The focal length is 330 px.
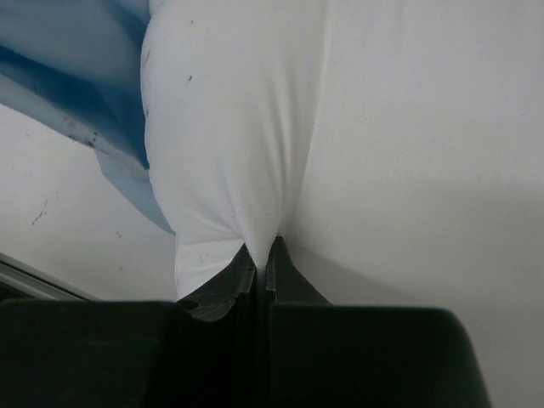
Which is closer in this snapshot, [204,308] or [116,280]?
[204,308]

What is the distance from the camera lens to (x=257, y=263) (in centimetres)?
10.9

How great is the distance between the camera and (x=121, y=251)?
0.384 metres

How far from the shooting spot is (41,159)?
16.48 inches

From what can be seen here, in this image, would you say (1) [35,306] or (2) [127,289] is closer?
(1) [35,306]

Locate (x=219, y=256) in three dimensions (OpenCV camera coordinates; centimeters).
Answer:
(-2.7, 2.4, 14.8)

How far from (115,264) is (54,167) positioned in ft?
0.486

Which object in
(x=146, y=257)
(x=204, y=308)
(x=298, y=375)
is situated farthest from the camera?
(x=146, y=257)

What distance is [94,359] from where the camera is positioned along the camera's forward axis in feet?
0.100

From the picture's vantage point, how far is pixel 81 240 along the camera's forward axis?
0.401 m

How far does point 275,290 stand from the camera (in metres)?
0.087

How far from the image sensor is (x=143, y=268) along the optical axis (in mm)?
376

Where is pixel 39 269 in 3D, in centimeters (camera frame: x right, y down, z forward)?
(-30.5, 8.7, 41.9)

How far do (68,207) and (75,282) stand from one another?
3.62 inches

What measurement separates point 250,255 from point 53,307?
8.3 centimetres

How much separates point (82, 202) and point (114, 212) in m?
0.050

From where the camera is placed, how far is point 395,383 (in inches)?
1.14
